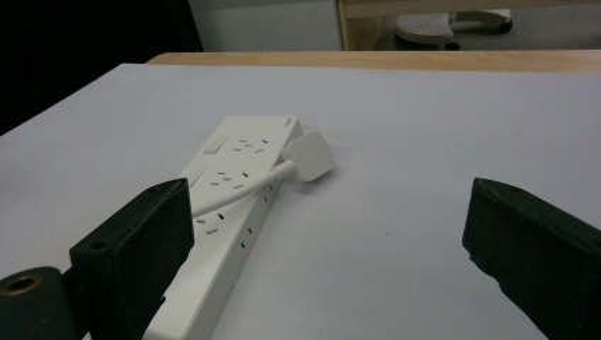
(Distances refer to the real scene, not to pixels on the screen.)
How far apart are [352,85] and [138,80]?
402mm

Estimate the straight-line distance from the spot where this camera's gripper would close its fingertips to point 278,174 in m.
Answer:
0.133

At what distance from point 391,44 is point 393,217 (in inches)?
69.87

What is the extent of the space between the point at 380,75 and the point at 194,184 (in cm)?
25.7

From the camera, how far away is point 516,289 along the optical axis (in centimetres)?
7.7

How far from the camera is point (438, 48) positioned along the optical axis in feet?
5.304

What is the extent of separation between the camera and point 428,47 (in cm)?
166.3

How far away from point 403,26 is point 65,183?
71.25 inches

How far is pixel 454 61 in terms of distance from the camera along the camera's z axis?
0.404 metres

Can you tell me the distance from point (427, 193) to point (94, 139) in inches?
16.72

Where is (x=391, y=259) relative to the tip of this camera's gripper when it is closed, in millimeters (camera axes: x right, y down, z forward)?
(51, 52, 88)

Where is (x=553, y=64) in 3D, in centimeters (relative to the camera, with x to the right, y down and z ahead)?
(29.2, -12.1, 35.2)

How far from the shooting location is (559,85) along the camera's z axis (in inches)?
11.56

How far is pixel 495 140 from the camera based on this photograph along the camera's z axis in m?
0.258

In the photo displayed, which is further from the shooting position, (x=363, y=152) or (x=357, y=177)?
(x=363, y=152)

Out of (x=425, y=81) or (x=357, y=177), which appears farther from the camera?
(x=425, y=81)

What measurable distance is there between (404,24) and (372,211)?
71.40 inches

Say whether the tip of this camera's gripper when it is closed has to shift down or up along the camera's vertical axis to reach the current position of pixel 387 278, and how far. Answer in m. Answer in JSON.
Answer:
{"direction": "down", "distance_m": 0.061}

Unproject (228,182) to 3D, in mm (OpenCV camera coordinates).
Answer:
(-58, 10, 254)

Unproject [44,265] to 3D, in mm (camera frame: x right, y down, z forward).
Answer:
(-218, 82, 262)

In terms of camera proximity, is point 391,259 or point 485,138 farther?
point 485,138

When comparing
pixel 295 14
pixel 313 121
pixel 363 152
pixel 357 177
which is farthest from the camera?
pixel 295 14

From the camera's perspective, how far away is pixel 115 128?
0.428m

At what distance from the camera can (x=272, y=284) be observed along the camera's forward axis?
0.675 feet

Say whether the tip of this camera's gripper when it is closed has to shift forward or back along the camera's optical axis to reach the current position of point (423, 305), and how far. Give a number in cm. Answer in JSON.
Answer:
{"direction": "forward", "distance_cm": 6.3}

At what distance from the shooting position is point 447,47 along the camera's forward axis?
159.8 centimetres

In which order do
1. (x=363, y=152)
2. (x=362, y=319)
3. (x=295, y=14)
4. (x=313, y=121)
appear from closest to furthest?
1. (x=362, y=319)
2. (x=363, y=152)
3. (x=313, y=121)
4. (x=295, y=14)
